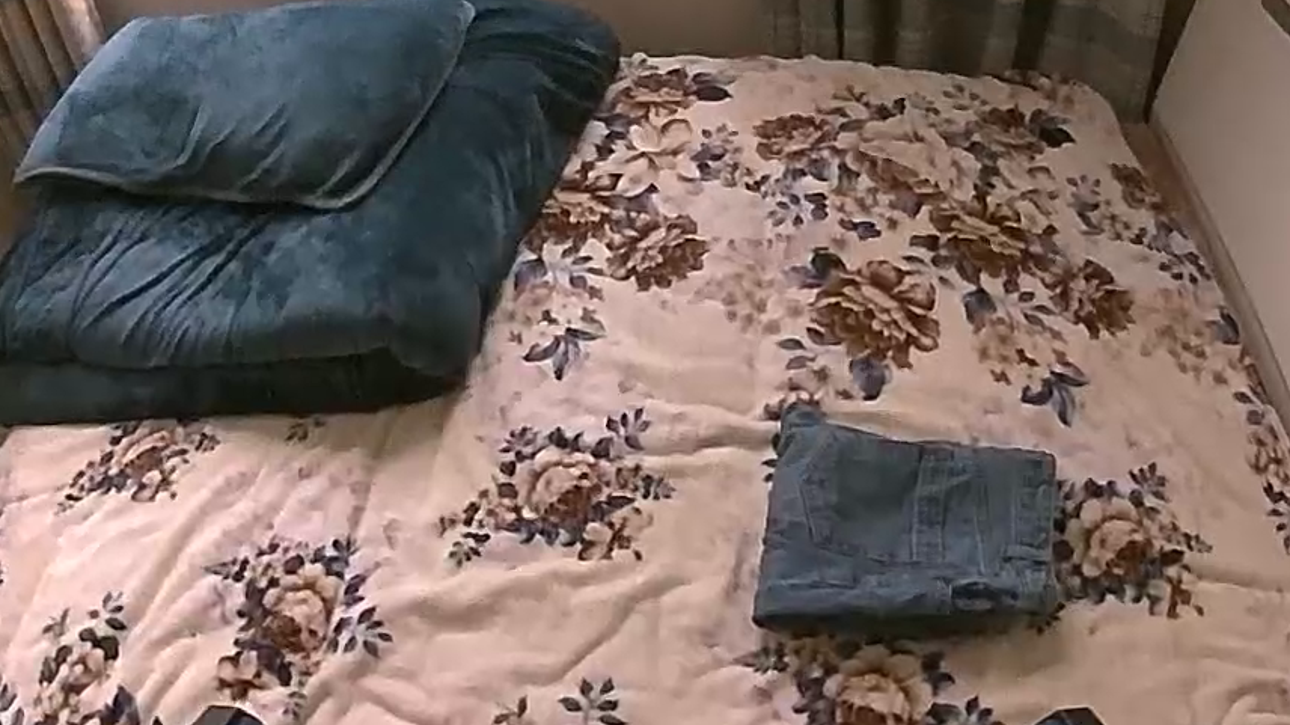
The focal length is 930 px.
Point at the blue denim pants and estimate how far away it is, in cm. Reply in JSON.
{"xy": [909, 529], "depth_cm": 90.1}
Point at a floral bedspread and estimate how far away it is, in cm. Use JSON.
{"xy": [487, 627], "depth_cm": 90.5}
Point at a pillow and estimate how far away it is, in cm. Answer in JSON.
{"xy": [250, 98], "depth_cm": 117.7}
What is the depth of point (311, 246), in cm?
110.5
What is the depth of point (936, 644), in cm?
86.2
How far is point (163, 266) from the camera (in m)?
1.153
